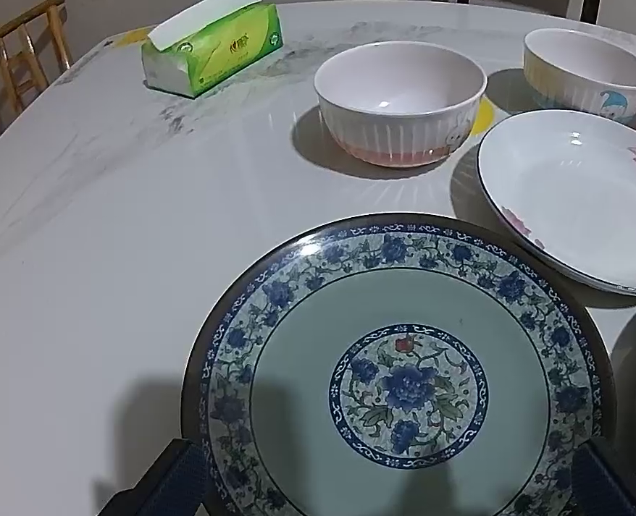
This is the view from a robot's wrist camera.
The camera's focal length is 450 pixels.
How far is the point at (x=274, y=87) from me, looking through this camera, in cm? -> 41.7cm
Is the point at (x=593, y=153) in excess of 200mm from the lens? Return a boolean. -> true
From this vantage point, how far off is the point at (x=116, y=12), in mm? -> 1150mm
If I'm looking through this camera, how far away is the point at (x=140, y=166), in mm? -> 365mm
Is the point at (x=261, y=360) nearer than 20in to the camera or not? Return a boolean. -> true
